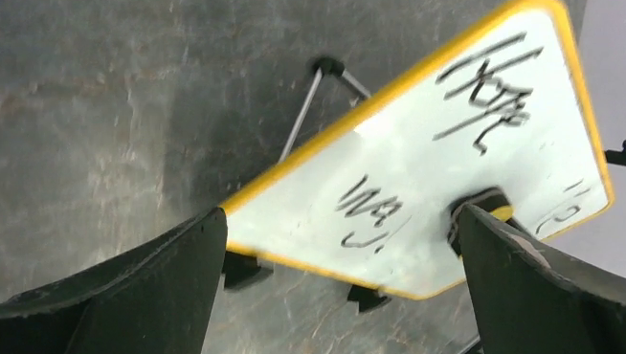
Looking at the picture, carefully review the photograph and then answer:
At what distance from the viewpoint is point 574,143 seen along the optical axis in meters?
0.247

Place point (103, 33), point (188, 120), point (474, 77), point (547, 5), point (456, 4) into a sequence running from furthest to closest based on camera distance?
point (456, 4)
point (188, 120)
point (103, 33)
point (474, 77)
point (547, 5)

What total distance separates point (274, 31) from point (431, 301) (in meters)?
0.387

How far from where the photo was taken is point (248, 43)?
0.253m

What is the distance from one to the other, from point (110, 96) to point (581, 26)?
795 millimetres

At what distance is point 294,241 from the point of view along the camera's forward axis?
0.263m

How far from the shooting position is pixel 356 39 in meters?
0.314

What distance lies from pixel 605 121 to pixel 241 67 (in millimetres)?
747

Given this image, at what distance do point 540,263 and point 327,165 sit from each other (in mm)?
128

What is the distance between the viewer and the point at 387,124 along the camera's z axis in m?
0.192

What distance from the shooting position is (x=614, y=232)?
2.373 feet

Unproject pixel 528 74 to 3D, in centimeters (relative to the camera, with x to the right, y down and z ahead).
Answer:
(10.1, -4.8, 18.5)

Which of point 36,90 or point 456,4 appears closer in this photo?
point 36,90

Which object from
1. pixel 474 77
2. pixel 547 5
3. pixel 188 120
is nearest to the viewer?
pixel 547 5

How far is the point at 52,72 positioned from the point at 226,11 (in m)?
0.095

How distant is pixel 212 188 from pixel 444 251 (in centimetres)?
19.6

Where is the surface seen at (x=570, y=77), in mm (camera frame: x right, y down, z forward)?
(128, -50, 194)

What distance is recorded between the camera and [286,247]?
267 mm

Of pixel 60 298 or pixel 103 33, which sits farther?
pixel 103 33

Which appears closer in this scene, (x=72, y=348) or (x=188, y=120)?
(x=72, y=348)

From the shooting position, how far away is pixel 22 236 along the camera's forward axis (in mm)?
199

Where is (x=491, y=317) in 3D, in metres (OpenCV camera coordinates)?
(0.050, 0.039, 0.112)

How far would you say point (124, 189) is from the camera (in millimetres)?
225
